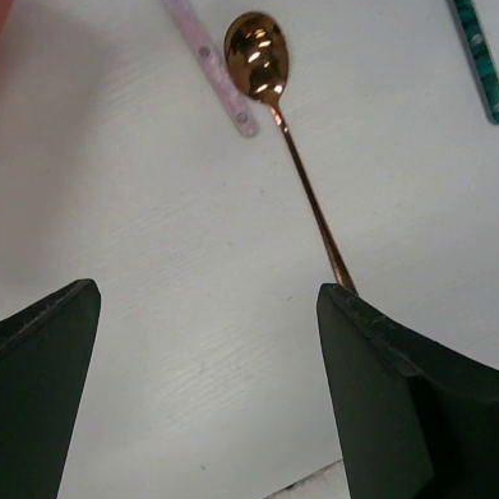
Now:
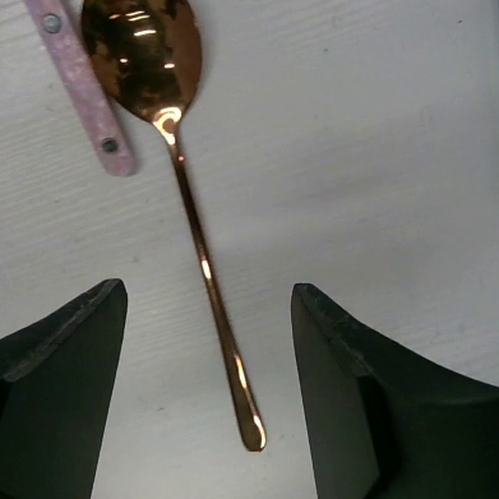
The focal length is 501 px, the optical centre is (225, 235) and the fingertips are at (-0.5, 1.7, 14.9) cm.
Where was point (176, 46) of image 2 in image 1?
[279, 52]
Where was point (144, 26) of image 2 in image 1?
[264, 40]
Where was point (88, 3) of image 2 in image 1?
[232, 31]
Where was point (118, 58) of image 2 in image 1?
[248, 60]
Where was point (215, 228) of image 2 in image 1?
[309, 163]
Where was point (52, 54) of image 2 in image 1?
[204, 70]
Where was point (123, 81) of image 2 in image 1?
[251, 73]
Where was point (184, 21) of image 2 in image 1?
[281, 37]
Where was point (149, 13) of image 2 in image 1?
[266, 32]
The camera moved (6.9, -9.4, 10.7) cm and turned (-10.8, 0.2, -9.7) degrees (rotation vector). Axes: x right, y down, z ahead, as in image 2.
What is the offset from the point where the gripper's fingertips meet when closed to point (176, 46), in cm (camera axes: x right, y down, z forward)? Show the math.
Match in image 1: (279, 52)
Lens distortion: small
Corrected for the turn = (279, 52) rotated by (10.8, -0.2, 9.7) degrees = (323, -51)
Disparity in x = 323 - 176 = 147 px
Pixels from centre = 323 - 225 = 98 px
Depth = (focal length × move right - pixels from centre × move ahead) / disparity = (501 × 6.9 - 98 × 10.7) / 147 = (3456.9 - 1048.6) / 147 = 2408.3 / 147 = 16.4 cm
Right of the camera = (x - centre x) × depth / focal length = (176 - 225) × 16.4 / 501 = -1.6 cm
Down from the camera = (y - centre y) × depth / focal length = (46 - 235) × 16.4 / 501 = -6.2 cm
From the fingertips = (right, down, depth) - fingertips = (-1.6, -6.2, 16.4) - (-0.5, 1.7, 14.9) = (-1.1, -7.9, 1.5) cm
Would closing now pinch that exact spot? no
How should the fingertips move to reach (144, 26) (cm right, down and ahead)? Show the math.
Match in image 1: (264, 40)
Lens distortion: small
Corrected for the turn = (264, 40) rotated by (10.8, -0.2, 9.7) degrees = (310, -68)
Disparity in x = 310 - 144 = 166 px
Pixels from centre = 310 - 225 = 85 px
Depth = (focal length × move right - pixels from centre × move ahead) / disparity = (501 × 6.9 - 85 × 10.7) / 166 = (3456.9 - 909.5) / 166 = 2547.4 / 166 = 15.3 cm
Right of the camera = (x - centre x) × depth / focal length = (144 - 225) × 15.3 / 501 = -2.5 cm
Down from the camera = (y - centre y) × depth / focal length = (26 - 235) × 15.3 / 501 = -6.4 cm
From the fingertips = (right, down, depth) - fingertips = (-2.5, -6.4, 15.3) - (-0.5, 1.7, 14.9) = (-2.0, -8.1, 0.4) cm
Would closing now pinch that exact spot? no
